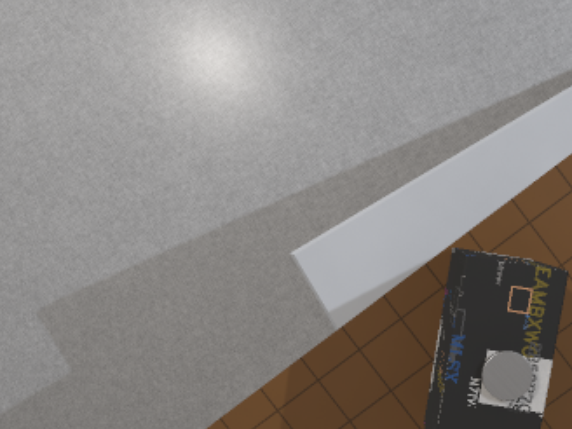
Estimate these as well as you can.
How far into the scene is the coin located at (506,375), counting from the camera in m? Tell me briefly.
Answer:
The depth at the coin located at (506,375) is 0.176 m.
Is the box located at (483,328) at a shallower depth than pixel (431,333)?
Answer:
Yep
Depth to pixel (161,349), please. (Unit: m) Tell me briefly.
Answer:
Pixel (161,349) lies at roughly 0.956 m from the camera.
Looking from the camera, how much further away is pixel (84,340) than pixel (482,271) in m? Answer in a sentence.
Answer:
The depth gap between pixel (482,271) and the farther pixel (84,340) is 0.809 m.
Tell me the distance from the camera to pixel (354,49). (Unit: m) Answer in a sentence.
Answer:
Relative to the camera, pixel (354,49) sits at a depth of 0.879 m.
